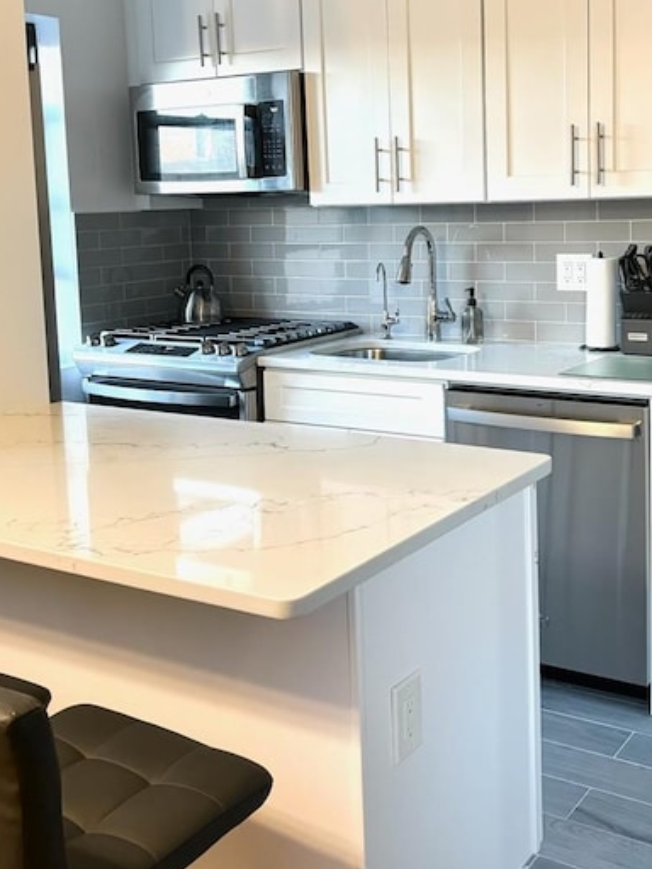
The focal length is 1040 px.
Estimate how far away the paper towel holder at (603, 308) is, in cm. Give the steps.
Endpoints: (603, 255), (601, 351)
Real span ≈ 31.7 cm
Span in pixels = √((603 - 601)² + (351 - 255)²) = 96 px
Distance = focal length · real span / span in pixels = 1040 · 31.7 / 96 = 343.4 cm
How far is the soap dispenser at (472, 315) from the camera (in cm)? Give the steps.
Endpoints: (470, 286), (473, 344)
Real span ≈ 21.6 cm
Span in pixels = √((473 - 470)² + (344 - 286)²) = 58 px
Distance = focal length · real span / span in pixels = 1040 · 21.6 / 58 = 387.3 cm
